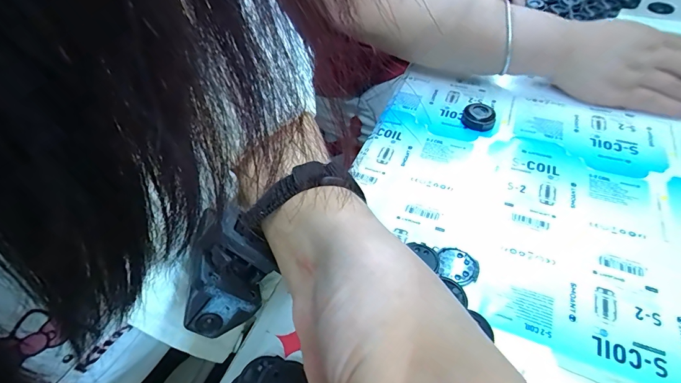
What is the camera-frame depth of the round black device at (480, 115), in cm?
35.4
